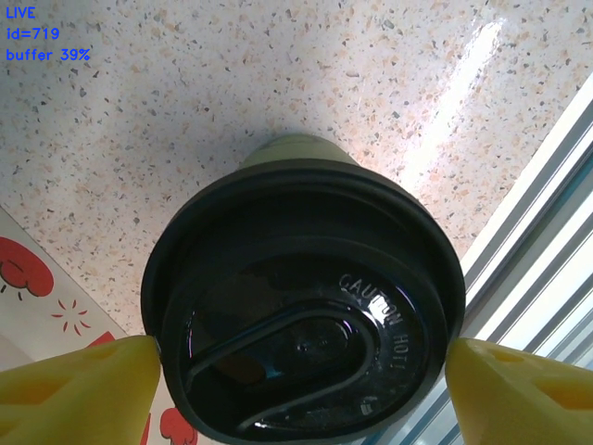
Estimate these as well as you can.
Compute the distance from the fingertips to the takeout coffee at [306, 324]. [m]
0.010 m
